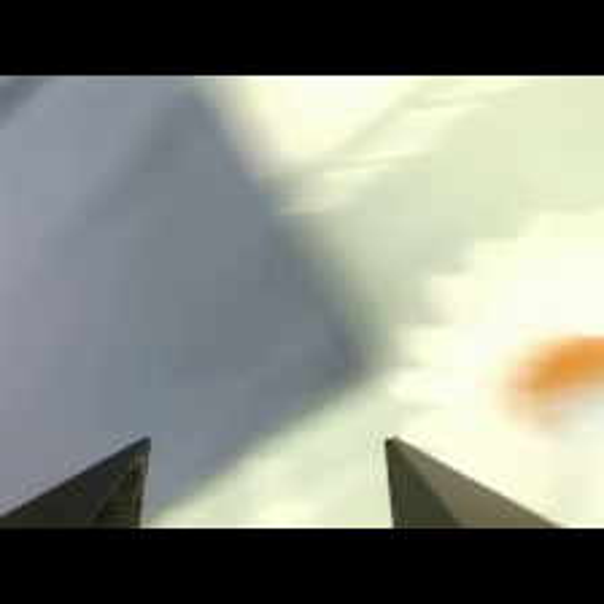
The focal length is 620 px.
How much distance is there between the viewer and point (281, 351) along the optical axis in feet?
0.948

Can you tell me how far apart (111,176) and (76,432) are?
15.8 cm

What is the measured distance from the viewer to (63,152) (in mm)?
346

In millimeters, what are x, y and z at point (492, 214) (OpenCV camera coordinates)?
(84, -44, 227)

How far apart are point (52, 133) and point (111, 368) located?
0.136m

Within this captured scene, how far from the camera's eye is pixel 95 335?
1.168 feet

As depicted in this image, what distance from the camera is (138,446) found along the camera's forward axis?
0.187 meters

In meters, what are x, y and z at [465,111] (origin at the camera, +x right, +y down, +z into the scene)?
(0.074, -0.082, 0.226)

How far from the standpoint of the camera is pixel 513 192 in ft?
0.727

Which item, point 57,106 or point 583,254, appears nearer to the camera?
point 583,254

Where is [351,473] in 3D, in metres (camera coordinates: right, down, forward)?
(0.040, 0.062, 0.279)

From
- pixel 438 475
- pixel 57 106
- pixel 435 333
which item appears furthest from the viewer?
pixel 57 106

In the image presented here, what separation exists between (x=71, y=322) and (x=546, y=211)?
0.856 ft

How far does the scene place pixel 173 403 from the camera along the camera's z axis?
332 millimetres

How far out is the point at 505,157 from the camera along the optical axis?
22.1 cm

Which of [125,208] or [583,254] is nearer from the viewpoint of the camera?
[583,254]

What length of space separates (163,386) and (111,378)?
39 millimetres

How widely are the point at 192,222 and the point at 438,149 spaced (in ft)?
0.404

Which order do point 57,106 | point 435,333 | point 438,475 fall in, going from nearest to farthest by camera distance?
point 438,475 < point 435,333 < point 57,106

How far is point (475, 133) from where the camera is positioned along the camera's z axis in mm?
225

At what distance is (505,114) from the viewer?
8.60 inches

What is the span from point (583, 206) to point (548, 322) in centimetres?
4.1
